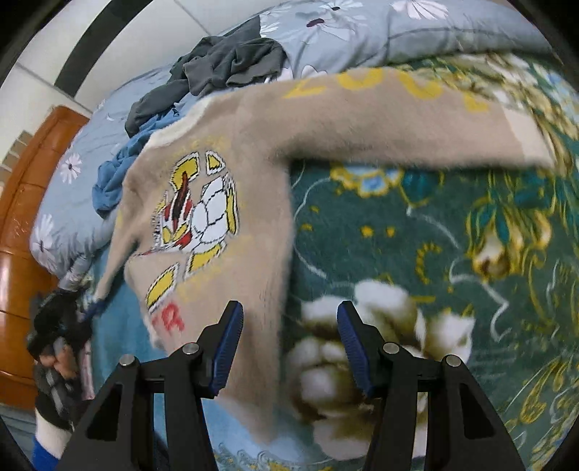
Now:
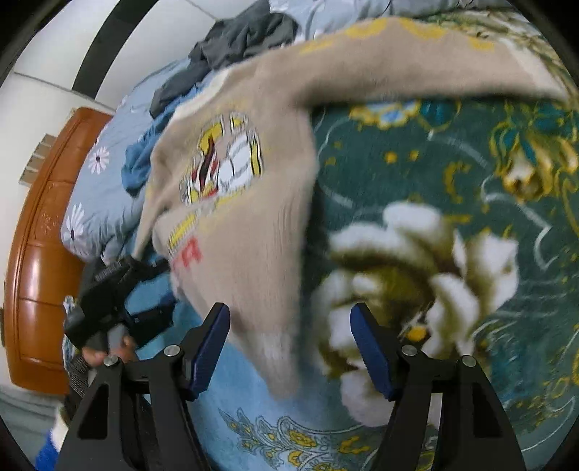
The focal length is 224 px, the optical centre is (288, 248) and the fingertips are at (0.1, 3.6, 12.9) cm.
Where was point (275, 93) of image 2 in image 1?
[255, 141]
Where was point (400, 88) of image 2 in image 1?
[387, 155]
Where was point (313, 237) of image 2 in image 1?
[287, 304]
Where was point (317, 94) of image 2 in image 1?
[300, 149]
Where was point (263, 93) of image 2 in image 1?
[243, 138]
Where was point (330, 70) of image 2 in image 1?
[316, 124]
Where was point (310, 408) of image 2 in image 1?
[287, 445]
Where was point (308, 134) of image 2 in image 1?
[286, 194]
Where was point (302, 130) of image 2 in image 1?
[280, 190]
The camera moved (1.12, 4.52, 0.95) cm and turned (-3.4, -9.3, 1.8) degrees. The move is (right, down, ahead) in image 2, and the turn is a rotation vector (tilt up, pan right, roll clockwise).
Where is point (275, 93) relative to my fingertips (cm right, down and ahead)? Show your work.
Match in image 1: (255, 141)
Lens distortion: too large to triangulate
Depth by eye ≈ 19.5 cm
Right of the camera ≈ -1.4 cm
Down from the camera ≈ -16.4 cm
From the fingertips = (right, down, depth) − fingertips = (-1.4, -16.4, 19.5) − (0.1, 3.6, 12.9) = (-1.5, -20.0, 6.6) cm
Between the fingers? no
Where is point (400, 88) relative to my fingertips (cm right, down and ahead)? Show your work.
Match in image 1: (387, 155)
Lens distortion: too large to triangulate
Depth by eye ≈ 13.9 cm
Right of the camera ≈ 9.8 cm
Down from the camera ≈ -13.9 cm
From the fingertips = (right, down, depth) − fingertips = (9.8, -13.9, 13.9) − (0.1, 3.6, 12.9) = (9.7, -17.5, 1.0) cm
Between the fingers? no
